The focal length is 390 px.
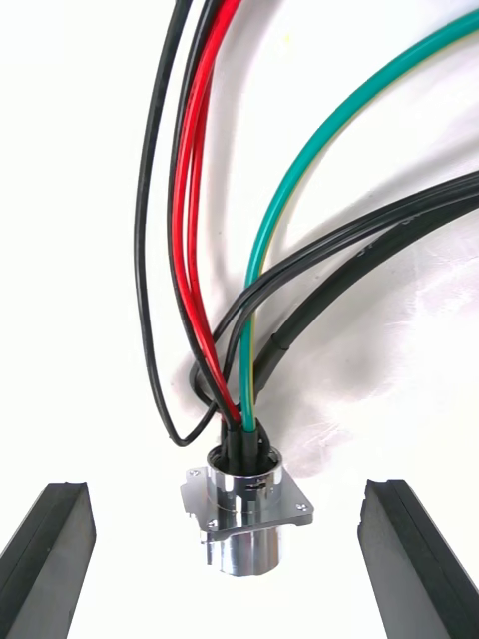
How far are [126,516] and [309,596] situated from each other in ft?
0.293

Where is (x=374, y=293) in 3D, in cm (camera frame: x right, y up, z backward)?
(3.2, 0.6, -8.9)

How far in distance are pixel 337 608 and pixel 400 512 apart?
0.403 feet

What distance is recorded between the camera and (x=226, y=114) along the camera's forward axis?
0.248 feet

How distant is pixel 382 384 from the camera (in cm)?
10.3

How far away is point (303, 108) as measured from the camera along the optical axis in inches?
2.86

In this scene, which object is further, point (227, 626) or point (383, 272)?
point (227, 626)

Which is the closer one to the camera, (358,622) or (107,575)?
(358,622)

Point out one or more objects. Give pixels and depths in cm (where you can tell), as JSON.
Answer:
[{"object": "green wire", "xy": [300, 171]}, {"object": "round metal socket", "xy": [244, 514], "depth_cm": 10.5}]

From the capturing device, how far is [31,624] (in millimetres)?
71

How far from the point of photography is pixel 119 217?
0.301 ft

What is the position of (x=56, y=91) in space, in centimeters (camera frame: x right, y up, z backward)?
(-3.7, 4.7, -8.0)

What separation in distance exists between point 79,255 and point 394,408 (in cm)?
9.3

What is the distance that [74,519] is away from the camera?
0.091 m

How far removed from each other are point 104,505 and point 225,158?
5.92 inches

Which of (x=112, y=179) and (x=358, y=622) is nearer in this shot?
(x=112, y=179)

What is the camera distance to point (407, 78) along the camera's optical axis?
0.067 m

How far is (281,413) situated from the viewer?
116 millimetres
